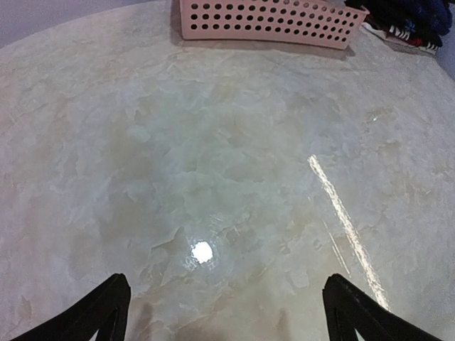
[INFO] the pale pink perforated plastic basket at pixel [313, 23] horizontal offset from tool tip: 12.6 centimetres right.
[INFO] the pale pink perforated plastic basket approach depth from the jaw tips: 29.1 centimetres.
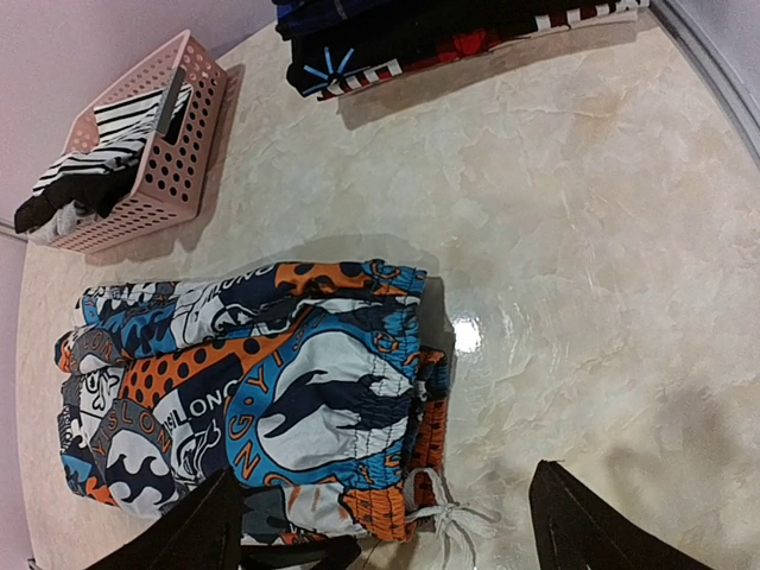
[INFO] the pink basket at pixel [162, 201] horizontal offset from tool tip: 20.1 centimetres left.
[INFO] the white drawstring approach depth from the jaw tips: 7.3 centimetres.
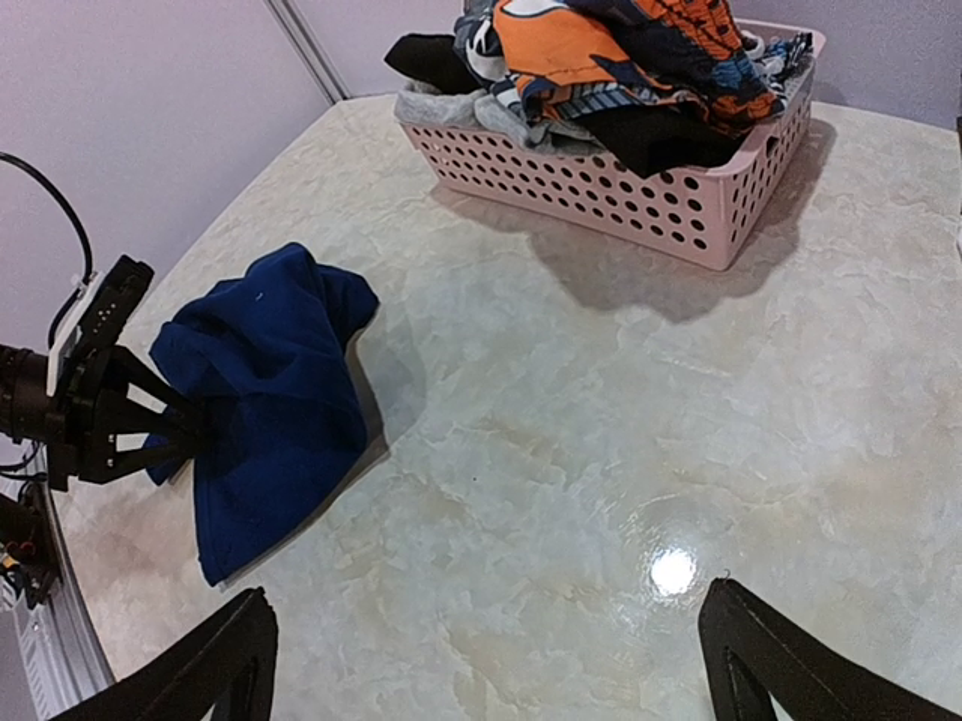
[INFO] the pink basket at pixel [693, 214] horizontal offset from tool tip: 11.5 centimetres right.
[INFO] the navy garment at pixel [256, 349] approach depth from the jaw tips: 19.8 centimetres.
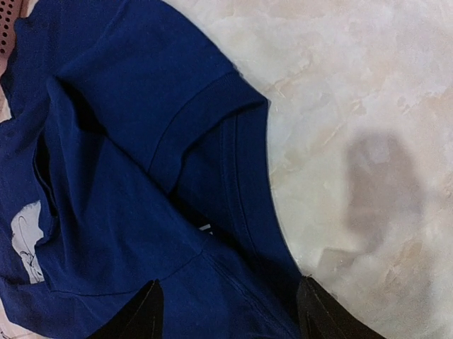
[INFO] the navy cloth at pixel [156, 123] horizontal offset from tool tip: 4.6 centimetres left.
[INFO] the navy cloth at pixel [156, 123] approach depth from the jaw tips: 8.5 centimetres.
